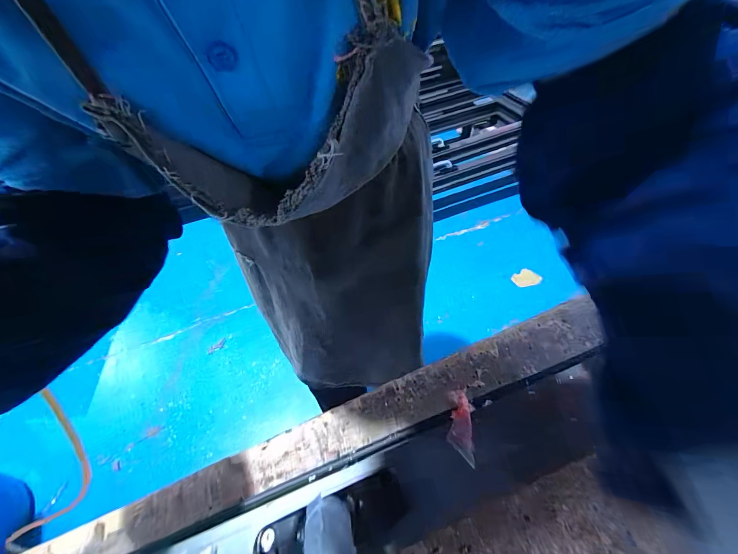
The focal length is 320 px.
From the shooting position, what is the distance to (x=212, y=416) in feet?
3.554

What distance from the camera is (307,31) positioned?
0.520ft

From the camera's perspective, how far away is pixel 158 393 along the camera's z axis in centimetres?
113.7

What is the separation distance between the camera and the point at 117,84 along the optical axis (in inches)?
6.59

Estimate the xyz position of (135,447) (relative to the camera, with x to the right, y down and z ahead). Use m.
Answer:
(-0.737, 0.539, 1.007)

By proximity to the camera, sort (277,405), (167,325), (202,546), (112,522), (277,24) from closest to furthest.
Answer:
(277,24)
(202,546)
(112,522)
(277,405)
(167,325)

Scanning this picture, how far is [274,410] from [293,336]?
2.067ft

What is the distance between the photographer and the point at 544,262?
1.392m

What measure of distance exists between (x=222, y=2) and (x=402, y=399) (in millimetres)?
299

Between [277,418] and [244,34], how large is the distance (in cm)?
111.5

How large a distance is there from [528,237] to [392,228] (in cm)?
132.3

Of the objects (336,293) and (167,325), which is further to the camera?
(167,325)

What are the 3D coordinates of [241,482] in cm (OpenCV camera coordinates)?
(-10.5, 16.9, 26.2)

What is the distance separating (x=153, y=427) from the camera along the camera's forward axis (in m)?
1.042

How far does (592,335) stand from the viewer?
12.50 inches

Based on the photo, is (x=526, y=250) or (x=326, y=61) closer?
(x=326, y=61)

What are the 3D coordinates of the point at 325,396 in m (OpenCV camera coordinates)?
(-0.116, 0.318, 0.852)

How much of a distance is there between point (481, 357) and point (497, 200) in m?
1.470

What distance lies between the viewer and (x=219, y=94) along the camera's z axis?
0.180 meters

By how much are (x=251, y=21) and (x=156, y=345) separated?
1437 millimetres

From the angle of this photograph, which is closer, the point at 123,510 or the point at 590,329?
the point at 123,510

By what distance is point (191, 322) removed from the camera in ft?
4.606

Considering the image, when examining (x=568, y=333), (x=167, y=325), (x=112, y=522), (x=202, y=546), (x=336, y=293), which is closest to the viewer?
(x=202, y=546)
